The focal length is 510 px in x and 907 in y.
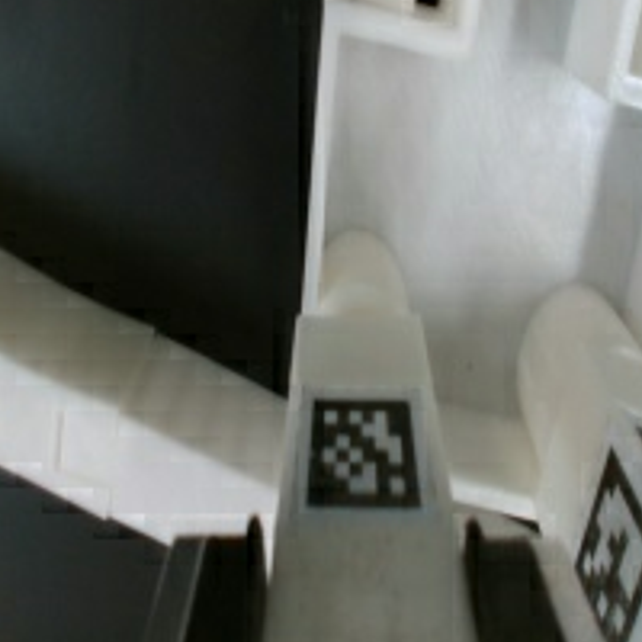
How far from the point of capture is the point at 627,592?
0.346ft

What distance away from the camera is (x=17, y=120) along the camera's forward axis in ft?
0.509

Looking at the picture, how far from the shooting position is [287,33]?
0.146 meters

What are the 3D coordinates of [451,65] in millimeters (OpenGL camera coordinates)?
(38, 41, -145)

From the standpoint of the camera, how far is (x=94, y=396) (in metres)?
0.143

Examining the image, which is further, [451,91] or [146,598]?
[146,598]

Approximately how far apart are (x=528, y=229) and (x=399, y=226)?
1.55 inches

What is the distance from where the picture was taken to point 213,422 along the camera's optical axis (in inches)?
6.10

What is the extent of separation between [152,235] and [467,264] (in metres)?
0.100

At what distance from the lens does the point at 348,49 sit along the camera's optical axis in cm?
14.5

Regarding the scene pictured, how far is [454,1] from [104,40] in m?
0.099

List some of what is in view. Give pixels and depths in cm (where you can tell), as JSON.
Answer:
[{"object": "white flat panel", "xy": [447, 142], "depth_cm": 15.0}, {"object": "white square leg", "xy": [367, 367]}]

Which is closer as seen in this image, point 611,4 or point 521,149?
point 611,4

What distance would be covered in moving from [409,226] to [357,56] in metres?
0.033

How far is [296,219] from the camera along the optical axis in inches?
6.26

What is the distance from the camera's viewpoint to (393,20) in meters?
0.119

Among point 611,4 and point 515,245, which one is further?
point 515,245

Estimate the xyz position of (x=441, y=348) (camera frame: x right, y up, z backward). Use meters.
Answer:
(0.040, -0.005, -0.166)
